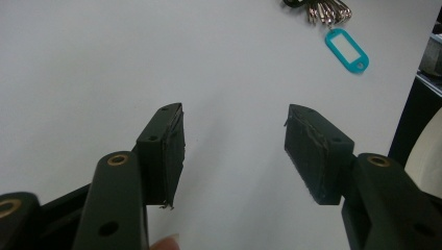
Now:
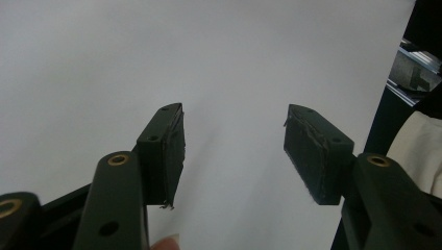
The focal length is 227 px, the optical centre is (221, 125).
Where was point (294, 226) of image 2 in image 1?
[310, 240]
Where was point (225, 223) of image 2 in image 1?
[236, 237]
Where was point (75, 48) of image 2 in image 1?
[78, 49]
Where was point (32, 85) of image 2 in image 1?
[35, 91]
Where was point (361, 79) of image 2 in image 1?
[385, 76]
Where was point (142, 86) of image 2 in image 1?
[148, 89]
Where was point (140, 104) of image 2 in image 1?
[146, 109]
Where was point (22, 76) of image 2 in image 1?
[24, 81]
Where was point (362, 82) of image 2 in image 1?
[387, 80]
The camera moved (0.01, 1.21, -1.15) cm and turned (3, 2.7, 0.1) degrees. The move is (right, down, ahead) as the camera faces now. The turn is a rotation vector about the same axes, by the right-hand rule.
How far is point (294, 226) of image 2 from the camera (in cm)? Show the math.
Same point in image 1: (310, 240)
Lens distortion: small
Corrected for the turn = (310, 240) rotated by (-3, -2.7, -0.1) degrees = (300, 253)
Parallax in y = 253 − 226 = 27 px
Pixels from centre = 253 − 125 = 128 px
Depth = (focal length × move down − pixels from centre × move ahead) / parallax = (227 × 1.21 − 128 × (-1.15)) / 27 = (274.67 − (-147.2)) / 27 = 421.87 / 27 = 15.6 cm
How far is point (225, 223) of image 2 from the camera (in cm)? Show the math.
Same point in image 1: (236, 237)
Lens distortion: small
Corrected for the turn = (236, 237) rotated by (-3, -2.7, -0.1) degrees = (226, 252)
Parallax in y = 252 − 223 = 29 px
Pixels from centre = 252 − 125 = 127 px
Depth = (focal length × move down − pixels from centre × move ahead) / parallax = (227 × 1.21 − 127 × (-1.15)) / 29 = (274.67 − (-146.05)) / 29 = 420.72 / 29 = 14.5 cm
